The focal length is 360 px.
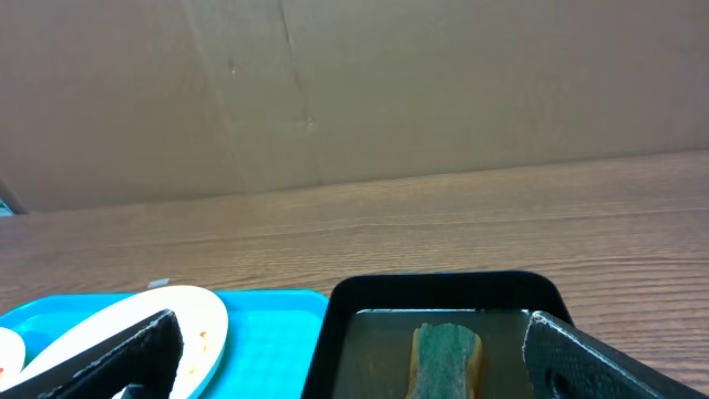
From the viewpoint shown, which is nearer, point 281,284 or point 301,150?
point 281,284

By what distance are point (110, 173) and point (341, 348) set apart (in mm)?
660

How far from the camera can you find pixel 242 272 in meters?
0.455

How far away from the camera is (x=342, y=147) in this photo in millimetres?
621

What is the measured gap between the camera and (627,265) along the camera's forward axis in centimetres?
35.3

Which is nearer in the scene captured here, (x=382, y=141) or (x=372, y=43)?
(x=372, y=43)

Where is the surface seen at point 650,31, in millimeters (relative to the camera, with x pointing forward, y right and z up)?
(478, 402, 223)

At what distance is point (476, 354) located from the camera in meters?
0.264

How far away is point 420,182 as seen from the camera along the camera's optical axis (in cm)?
60.4

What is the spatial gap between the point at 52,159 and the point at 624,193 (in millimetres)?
1014

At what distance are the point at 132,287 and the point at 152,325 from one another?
45.7 cm

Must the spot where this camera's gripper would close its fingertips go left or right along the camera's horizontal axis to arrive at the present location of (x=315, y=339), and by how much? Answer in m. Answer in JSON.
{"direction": "left", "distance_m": 0.033}

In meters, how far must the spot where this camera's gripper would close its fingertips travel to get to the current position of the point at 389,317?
0.259

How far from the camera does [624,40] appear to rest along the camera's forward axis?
0.487m

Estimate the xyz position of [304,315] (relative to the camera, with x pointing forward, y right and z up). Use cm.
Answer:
(36.1, -4.7, -11.8)

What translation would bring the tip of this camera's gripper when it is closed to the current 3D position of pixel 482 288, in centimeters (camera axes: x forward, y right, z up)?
(22.2, 11.6, -4.5)

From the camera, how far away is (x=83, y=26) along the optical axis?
1.896ft

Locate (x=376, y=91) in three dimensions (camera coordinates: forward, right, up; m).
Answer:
(0.566, 0.039, 0.168)

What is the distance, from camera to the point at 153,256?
529mm

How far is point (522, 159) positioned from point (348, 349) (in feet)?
1.440

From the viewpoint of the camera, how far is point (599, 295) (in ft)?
1.065

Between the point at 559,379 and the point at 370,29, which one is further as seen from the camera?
the point at 370,29

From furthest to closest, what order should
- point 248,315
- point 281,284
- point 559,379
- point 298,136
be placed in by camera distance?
point 298,136 → point 281,284 → point 248,315 → point 559,379

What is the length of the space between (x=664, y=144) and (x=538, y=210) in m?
0.267

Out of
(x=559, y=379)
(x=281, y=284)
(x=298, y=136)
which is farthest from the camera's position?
(x=298, y=136)

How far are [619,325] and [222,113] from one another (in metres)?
0.606

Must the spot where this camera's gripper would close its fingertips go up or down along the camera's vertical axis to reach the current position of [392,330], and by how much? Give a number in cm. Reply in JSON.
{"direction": "down", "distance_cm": 8.5}
